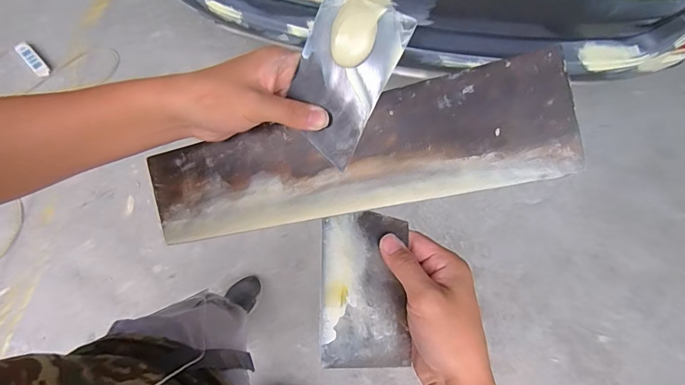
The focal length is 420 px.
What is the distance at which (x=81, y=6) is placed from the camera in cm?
182.8

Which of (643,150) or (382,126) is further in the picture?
(643,150)

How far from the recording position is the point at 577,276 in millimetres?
1354

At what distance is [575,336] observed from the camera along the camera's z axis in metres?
1.287

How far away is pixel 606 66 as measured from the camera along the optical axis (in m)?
1.029

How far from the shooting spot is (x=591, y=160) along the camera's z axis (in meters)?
1.528

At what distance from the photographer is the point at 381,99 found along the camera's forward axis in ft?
1.065

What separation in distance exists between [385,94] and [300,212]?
0.397ft

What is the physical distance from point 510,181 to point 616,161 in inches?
59.99

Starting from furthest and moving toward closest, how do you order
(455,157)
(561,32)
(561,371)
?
1. (561,371)
2. (561,32)
3. (455,157)

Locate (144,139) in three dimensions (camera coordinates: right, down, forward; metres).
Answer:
(-0.168, -0.045, 0.354)

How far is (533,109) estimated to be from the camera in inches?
11.47

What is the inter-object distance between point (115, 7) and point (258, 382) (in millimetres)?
1630

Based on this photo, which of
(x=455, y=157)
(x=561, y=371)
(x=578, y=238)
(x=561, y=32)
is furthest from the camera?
(x=578, y=238)

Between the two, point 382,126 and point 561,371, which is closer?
point 382,126

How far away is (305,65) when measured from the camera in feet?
1.119

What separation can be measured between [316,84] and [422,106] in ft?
0.288

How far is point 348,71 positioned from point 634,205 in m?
1.555

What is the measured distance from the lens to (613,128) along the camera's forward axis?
1560 mm

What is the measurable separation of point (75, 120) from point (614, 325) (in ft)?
4.929

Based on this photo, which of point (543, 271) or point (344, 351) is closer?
point (344, 351)

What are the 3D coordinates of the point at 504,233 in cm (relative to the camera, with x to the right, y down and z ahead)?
(55.4, 14.1, 142.6)

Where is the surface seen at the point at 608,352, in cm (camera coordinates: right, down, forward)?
(80.9, 48.8, 126.8)
